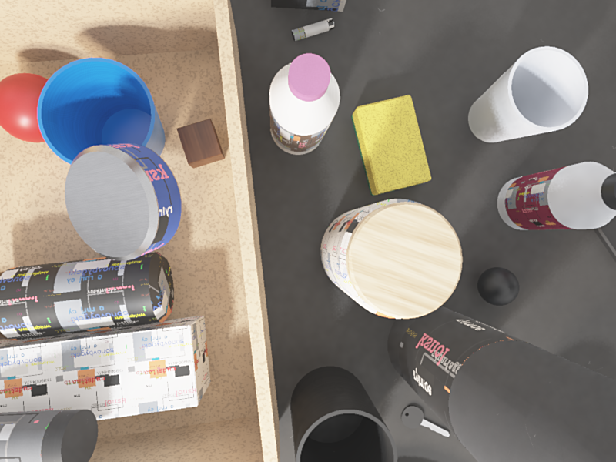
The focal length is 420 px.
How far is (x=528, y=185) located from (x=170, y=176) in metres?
0.33

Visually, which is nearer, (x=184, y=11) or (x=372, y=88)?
(x=184, y=11)

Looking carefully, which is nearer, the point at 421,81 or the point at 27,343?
the point at 27,343

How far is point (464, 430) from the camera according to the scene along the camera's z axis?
0.27 meters

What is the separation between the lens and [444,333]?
1.125ft

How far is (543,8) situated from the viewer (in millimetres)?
461

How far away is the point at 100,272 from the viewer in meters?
0.36

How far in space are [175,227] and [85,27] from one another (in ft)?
0.66

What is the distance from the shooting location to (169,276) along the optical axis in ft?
1.33

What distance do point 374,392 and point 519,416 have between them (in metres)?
0.24

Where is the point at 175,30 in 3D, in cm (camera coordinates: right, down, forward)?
(-12.1, -18.4, 38.2)

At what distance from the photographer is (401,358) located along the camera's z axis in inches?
15.54

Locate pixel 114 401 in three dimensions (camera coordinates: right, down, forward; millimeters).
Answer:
(-162, 142, 347)

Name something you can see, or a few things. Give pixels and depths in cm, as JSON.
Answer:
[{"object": "key", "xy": [418, 420], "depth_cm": 44.3}, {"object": "jar", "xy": [85, 296], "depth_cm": 35.2}, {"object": "cup", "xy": [535, 95], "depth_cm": 41.5}, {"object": "bottle", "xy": [302, 104], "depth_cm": 31.1}]

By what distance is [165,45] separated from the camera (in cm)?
41.0

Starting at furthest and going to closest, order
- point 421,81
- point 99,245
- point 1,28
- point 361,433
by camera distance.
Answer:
1. point 421,81
2. point 361,433
3. point 1,28
4. point 99,245

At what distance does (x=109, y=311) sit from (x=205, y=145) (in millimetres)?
173

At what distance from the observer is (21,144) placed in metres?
0.41
